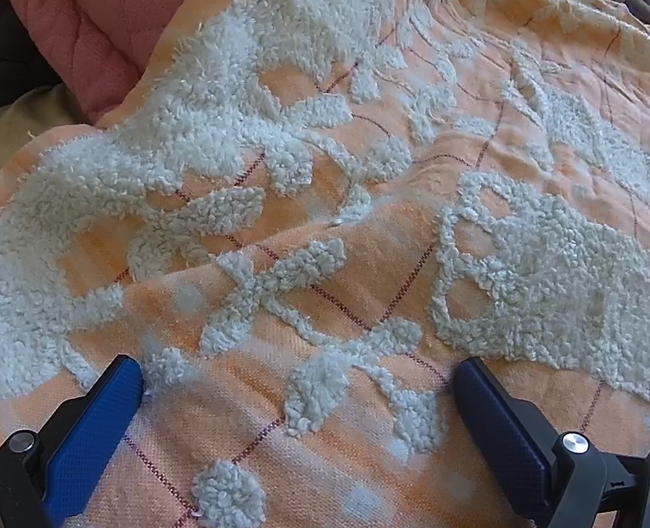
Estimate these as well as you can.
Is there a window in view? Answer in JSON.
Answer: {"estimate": false}
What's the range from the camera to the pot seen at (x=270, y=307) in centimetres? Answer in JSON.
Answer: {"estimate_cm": null}
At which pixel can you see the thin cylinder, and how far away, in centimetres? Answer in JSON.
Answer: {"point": null, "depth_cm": null}
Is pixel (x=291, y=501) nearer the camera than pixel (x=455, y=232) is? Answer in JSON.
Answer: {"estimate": true}
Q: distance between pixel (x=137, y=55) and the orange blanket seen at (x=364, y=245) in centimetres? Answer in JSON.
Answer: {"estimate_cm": 12.7}
